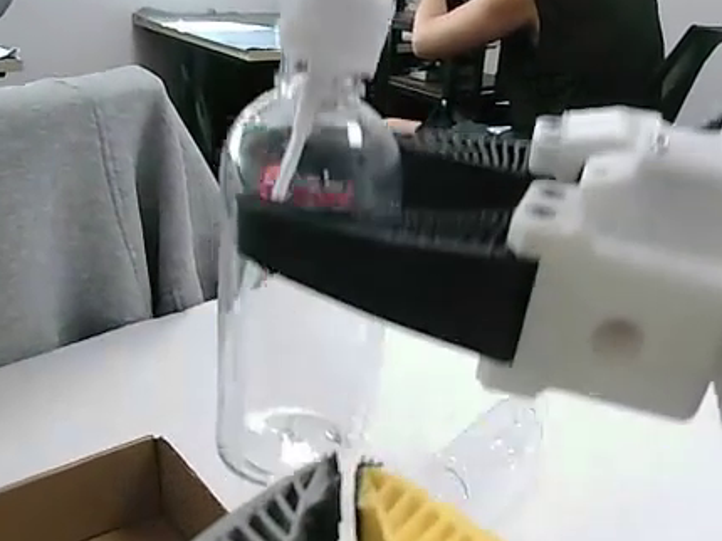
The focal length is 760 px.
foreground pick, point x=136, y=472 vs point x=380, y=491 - point x=380, y=491
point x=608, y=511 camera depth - 18 in
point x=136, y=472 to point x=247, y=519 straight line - 13 in
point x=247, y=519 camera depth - 4 in
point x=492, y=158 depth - 8 in
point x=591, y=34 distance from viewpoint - 56 in
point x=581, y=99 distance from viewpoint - 58 in
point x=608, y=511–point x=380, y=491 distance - 15 in
